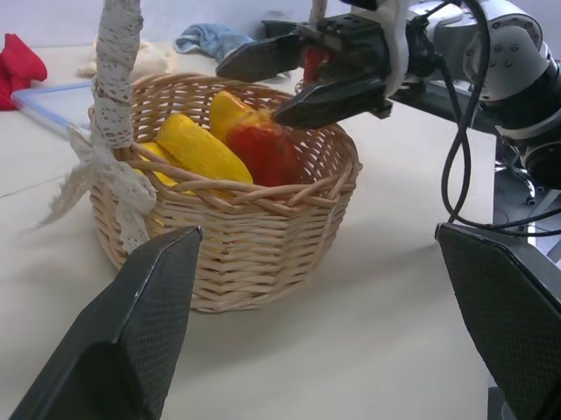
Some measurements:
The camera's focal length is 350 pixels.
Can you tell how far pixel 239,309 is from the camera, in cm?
24.2 cm.
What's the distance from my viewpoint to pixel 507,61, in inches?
Roughly 10.1 in.
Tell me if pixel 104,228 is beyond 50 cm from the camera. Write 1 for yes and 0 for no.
0
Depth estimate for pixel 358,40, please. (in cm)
Roughly 21.7 cm from the viewpoint.
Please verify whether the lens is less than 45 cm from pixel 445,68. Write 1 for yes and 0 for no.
1
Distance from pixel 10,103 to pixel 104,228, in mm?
Estimated: 322 mm.
